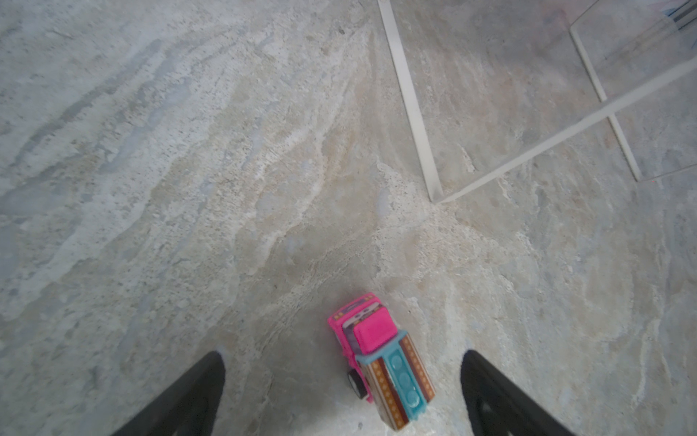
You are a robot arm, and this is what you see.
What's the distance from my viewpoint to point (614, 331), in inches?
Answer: The camera is 8.2 inches from point (614, 331).
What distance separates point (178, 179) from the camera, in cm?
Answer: Its depth is about 13.0 centimeters.
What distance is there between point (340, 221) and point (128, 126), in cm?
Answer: It comes to 12.3 centimeters.
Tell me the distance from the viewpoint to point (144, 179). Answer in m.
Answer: The depth is 0.124 meters.
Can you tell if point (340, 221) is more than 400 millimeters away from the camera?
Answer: No.
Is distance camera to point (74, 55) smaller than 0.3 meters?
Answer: Yes.
